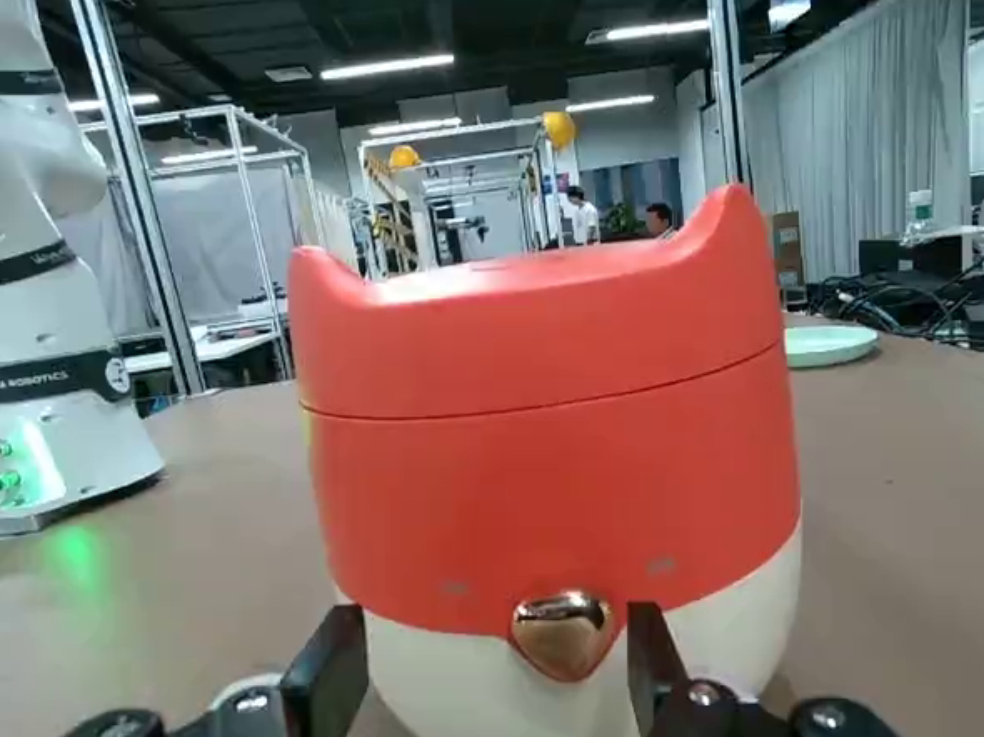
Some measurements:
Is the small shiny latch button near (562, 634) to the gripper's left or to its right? Right
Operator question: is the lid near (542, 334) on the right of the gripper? Yep
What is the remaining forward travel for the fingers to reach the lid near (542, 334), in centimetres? 0.7 cm
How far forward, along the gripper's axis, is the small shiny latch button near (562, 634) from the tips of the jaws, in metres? 0.008 m
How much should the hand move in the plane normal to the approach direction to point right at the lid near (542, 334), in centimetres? Right by 1.0 cm, up by 6.9 cm
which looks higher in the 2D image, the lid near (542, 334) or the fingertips The lid near (542, 334)
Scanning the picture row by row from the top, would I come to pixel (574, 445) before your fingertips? Yep
